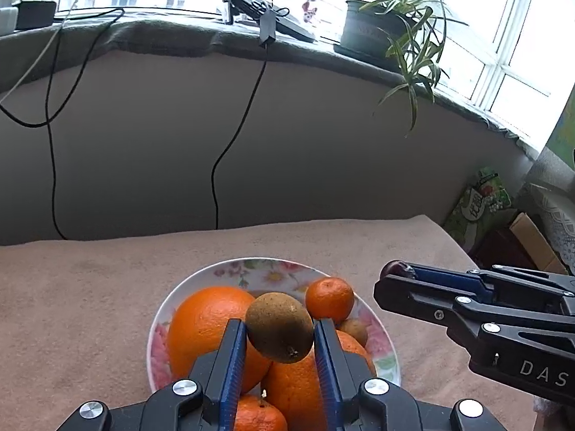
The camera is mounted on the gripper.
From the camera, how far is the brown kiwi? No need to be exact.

Roughly 11 centimetres

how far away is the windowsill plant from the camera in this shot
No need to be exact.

Roughly 36 centimetres

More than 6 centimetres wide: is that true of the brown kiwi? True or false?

False

